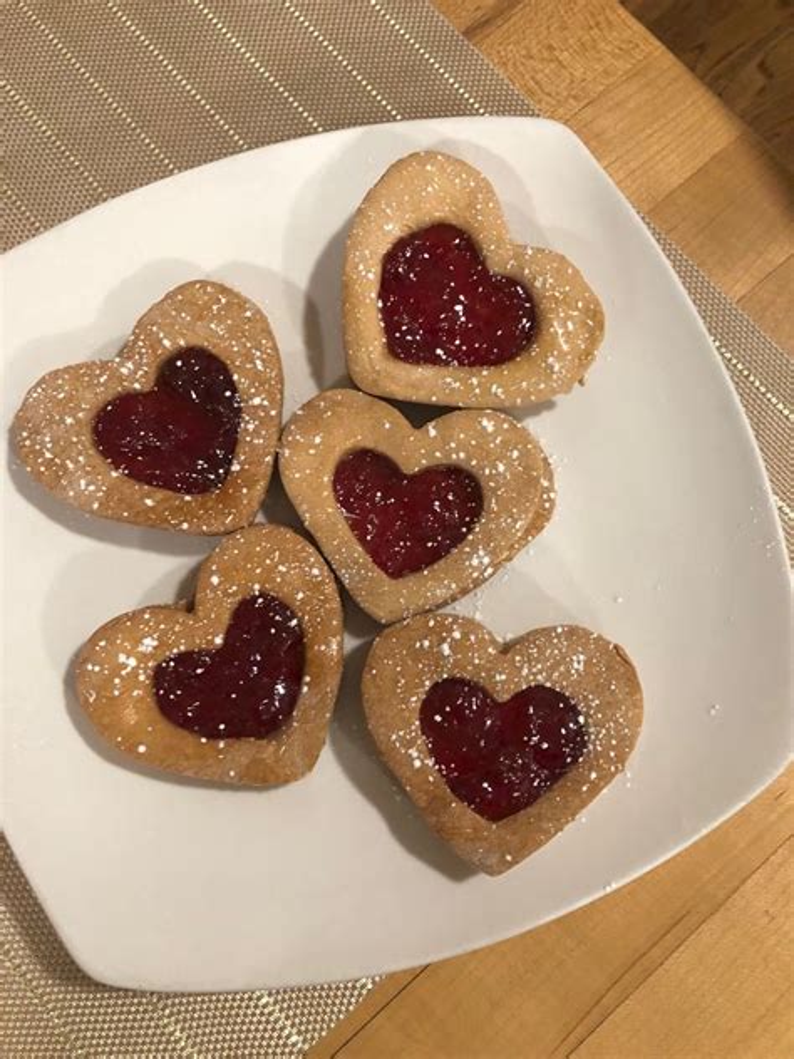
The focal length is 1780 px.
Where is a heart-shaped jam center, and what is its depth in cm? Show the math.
Location: (501, 743)
Endpoints: (422, 733), (582, 754)
Size in the image = √((582 - 422)² + (754 - 733)²) = 161 px
Real size ≈ 4.1 cm
Depth = focal length × real size / size in the image = 1780 × 4.1 / 161 = 45.3 cm
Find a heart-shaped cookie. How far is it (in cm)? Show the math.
Location: (500, 729)
Endpoints: (366, 702), (630, 753)
Size in the image = √((630 - 366)² + (753 - 702)²) = 269 px
Real size ≈ 6.8 cm
Depth = focal length × real size / size in the image = 1780 × 6.8 / 269 = 45.0 cm
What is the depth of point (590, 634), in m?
0.462
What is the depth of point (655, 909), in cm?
48.0
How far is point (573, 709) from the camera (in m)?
0.456
